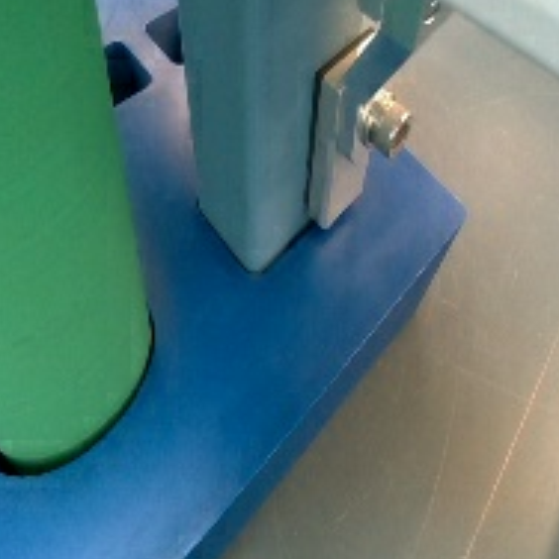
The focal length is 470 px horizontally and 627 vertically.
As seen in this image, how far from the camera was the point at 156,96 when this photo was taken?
17.0 cm

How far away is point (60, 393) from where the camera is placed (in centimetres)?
10.3

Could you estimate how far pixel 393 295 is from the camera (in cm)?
14.6

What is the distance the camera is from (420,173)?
16.6 centimetres

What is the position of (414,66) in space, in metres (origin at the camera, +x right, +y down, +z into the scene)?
(0.079, -0.094, 0.271)

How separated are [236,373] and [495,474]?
0.356 feet

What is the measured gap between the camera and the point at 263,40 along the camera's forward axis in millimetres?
95

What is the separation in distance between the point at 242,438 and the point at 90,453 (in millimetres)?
39

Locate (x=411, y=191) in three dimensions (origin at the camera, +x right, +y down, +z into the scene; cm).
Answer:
(4.6, -2.3, 16.2)

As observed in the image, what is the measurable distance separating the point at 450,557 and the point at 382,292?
75 mm

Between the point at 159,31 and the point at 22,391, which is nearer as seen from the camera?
the point at 22,391

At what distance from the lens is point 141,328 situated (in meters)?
0.121

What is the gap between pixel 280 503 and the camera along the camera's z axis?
162 millimetres

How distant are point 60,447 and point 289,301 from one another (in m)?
0.068

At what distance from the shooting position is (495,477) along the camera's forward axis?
0.176m

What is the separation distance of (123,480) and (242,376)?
0.036 metres

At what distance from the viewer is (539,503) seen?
6.84 inches

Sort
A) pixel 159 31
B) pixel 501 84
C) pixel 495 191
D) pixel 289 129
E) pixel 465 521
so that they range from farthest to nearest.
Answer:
pixel 501 84, pixel 495 191, pixel 159 31, pixel 465 521, pixel 289 129

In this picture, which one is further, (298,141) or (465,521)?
(465,521)

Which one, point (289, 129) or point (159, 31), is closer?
point (289, 129)

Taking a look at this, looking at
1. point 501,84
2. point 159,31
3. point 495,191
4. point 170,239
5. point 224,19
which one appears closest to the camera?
point 224,19

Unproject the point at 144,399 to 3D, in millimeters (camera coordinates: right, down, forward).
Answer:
(-36, 24, 125)
